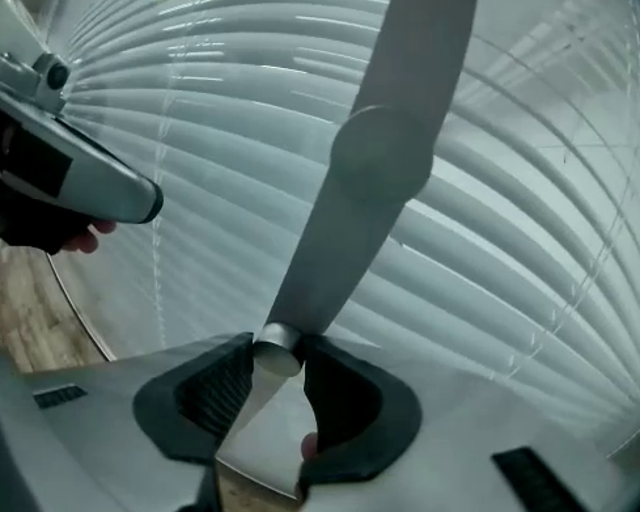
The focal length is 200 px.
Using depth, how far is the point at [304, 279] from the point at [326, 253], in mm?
17mm
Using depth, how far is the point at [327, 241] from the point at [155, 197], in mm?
88mm
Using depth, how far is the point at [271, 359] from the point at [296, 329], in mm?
23mm
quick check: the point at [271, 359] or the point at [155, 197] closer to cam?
the point at [155, 197]
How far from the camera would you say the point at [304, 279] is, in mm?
89mm
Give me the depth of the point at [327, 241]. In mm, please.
79mm
